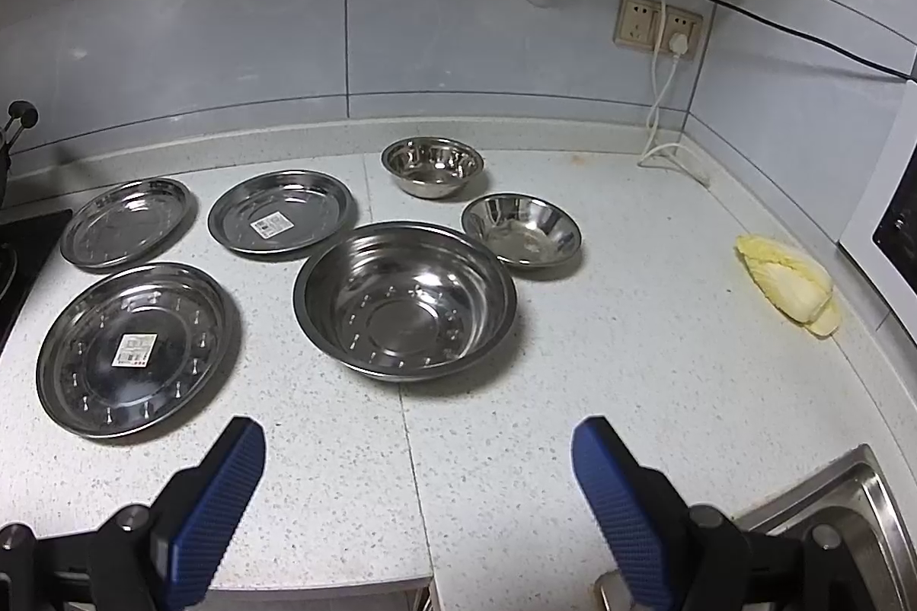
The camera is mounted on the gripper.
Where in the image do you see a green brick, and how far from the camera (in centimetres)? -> I don't see a green brick.
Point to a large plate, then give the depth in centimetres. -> (138, 351), 37.9 cm
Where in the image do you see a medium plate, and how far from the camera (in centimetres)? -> (129, 222), 52.7 cm
